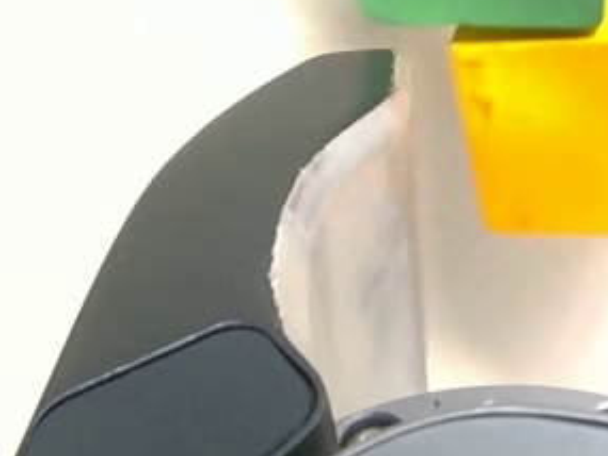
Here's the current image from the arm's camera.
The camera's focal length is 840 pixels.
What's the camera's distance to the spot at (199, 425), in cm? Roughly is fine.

7 centimeters.

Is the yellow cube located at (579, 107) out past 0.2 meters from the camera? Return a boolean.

False

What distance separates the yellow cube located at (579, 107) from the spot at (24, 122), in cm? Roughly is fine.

17 centimeters.

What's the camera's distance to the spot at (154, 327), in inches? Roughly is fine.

3 inches.

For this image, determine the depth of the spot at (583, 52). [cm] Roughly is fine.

12 centimeters.

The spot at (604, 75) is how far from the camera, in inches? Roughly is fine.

5 inches.

